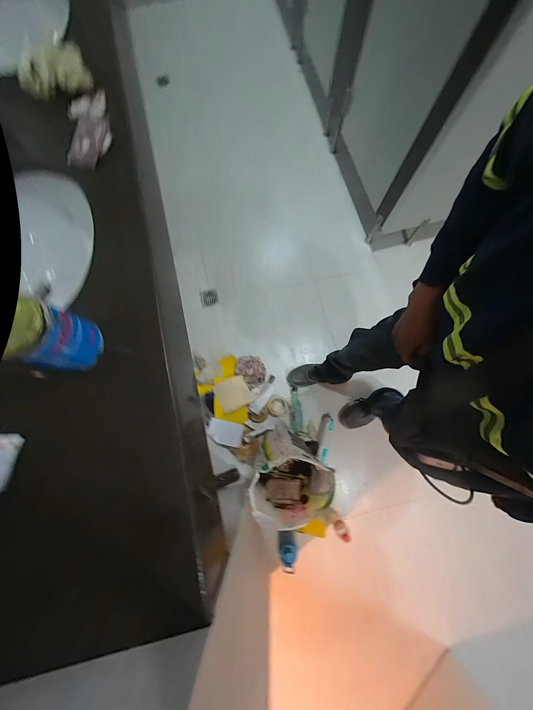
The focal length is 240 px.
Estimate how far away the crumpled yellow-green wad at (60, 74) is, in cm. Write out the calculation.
Endpoints: (16, 73), (91, 74)
Real size ≈ 17.9 cm
Size in pixels = sqrt((91 - 16)^2 + (74 - 73)^2) = 75 px
Depth = focal length * real size / size in pixels = 240 * 17.9 / 75 = 57.3 cm
